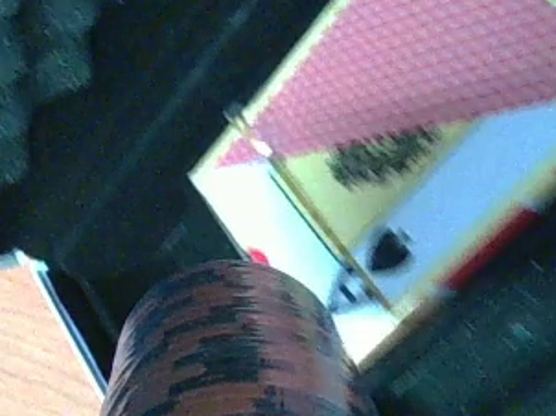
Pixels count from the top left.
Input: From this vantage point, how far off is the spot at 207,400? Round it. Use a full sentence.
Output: Seen from the camera, the spot at 207,400 lies at a depth of 8 cm.
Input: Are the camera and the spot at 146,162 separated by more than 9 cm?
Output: Yes
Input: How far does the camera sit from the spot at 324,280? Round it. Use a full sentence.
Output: The distance between the lens and the spot at 324,280 is 17 cm.
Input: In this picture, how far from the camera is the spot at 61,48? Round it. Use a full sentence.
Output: By my estimate, the spot at 61,48 is 18 cm from the camera.
